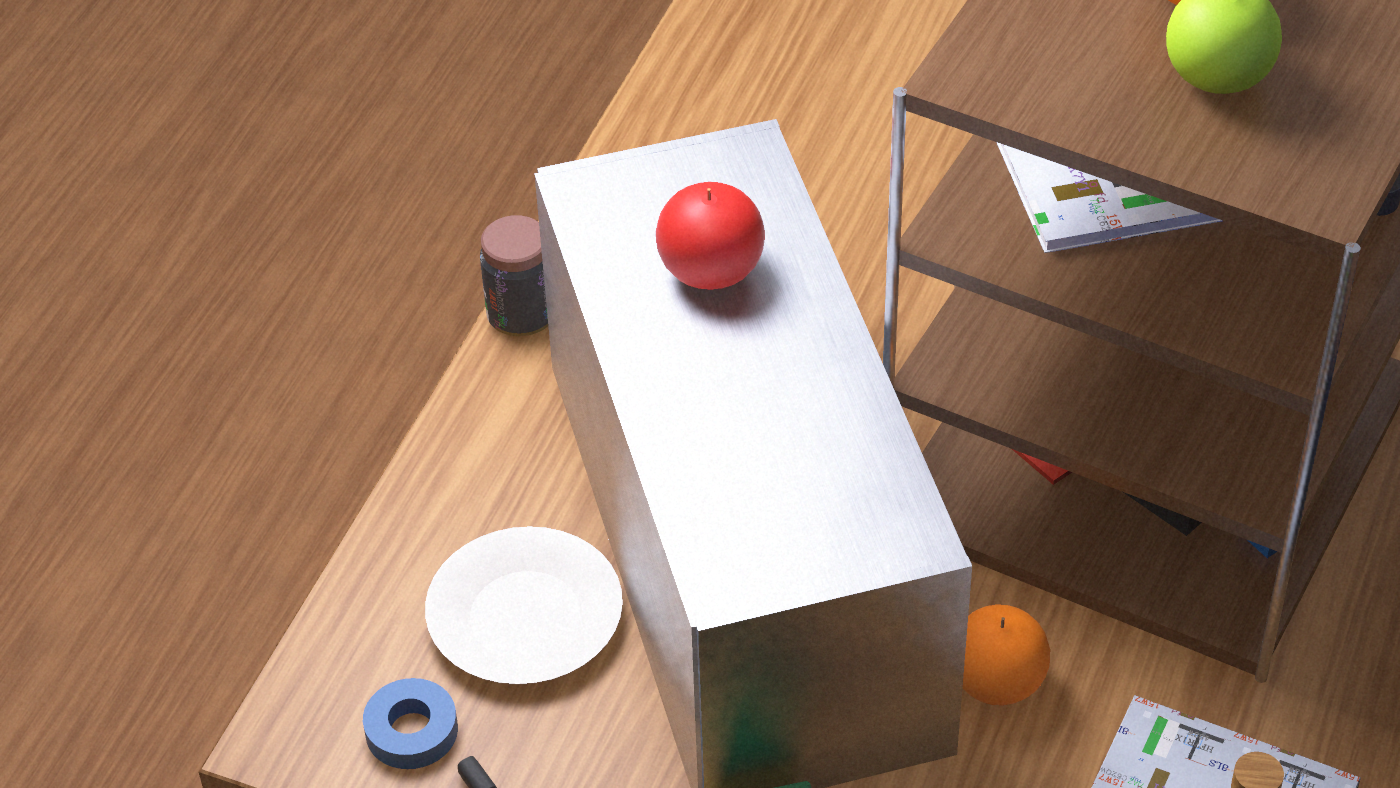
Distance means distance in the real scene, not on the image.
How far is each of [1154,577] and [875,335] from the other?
0.343m

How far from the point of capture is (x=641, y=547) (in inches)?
80.79

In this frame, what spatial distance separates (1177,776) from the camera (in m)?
1.999

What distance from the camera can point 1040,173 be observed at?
2.033 meters

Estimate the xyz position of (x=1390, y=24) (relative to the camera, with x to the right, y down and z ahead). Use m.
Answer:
(0.474, -0.254, 1.927)

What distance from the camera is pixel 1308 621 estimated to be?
2.165m

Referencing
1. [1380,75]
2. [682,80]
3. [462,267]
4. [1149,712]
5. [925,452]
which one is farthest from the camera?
[462,267]

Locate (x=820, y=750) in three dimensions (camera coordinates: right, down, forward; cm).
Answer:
(8.7, 25.8, 203.5)

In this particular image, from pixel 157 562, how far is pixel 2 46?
2.939 ft

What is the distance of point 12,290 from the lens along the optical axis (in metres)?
3.286

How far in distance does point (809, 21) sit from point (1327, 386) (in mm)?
900

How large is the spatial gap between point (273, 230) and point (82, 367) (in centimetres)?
29.2

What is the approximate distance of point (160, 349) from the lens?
3218 millimetres

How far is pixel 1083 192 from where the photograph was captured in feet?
6.625

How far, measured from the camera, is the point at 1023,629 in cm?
208.2

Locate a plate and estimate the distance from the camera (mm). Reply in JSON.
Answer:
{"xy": [523, 605], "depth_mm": 2187}

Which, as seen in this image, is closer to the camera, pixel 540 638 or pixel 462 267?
pixel 540 638
